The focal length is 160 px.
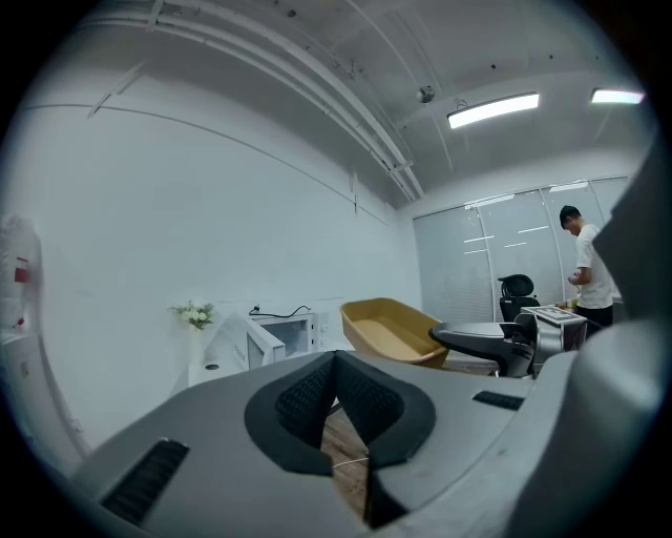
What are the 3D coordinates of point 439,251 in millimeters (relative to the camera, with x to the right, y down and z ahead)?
(1826, -307, 2531)

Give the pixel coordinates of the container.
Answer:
(395, 328)

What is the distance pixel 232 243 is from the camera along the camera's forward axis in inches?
36.49

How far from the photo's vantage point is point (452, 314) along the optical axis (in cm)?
228.3

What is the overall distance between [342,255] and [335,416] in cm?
159.5

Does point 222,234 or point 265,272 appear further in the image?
point 265,272

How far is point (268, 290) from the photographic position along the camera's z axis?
1.059 meters

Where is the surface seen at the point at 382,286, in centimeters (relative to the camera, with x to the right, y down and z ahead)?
(65.2, 24.9, 219.6)

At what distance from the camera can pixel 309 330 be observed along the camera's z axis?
2.842 feet

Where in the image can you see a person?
[588,276]

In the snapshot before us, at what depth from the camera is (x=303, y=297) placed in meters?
1.260

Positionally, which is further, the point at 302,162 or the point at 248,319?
the point at 302,162

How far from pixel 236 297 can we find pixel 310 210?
989mm

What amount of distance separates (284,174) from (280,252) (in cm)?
72.9

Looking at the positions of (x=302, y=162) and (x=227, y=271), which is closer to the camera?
(x=227, y=271)

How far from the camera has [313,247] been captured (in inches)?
55.43

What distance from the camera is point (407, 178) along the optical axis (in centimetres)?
248.7

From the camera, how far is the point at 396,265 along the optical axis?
8.696ft

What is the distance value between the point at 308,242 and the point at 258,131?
3.782ft
